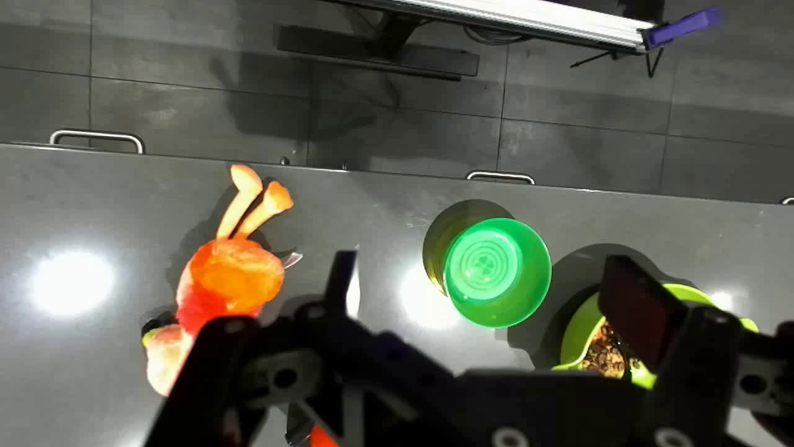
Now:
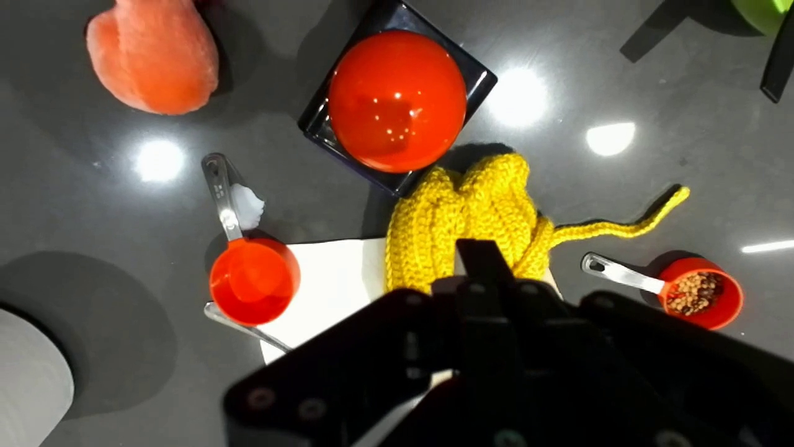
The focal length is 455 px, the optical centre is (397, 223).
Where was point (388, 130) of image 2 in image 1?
out of view
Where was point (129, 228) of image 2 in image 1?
out of view
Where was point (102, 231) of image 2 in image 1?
out of view
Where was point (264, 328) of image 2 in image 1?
out of view
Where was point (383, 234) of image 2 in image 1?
out of view
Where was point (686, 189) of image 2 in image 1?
out of view
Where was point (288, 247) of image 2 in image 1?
out of view
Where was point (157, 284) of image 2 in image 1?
out of view
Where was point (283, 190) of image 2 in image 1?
out of view
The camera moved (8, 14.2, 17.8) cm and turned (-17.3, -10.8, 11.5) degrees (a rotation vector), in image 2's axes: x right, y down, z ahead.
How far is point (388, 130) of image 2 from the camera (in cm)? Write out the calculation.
In image 1: out of view, so can't triangulate
Depth ≈ 27.8 cm
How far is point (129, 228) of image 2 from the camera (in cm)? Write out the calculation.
In image 1: out of view, so can't triangulate
Depth ≈ 41.3 cm
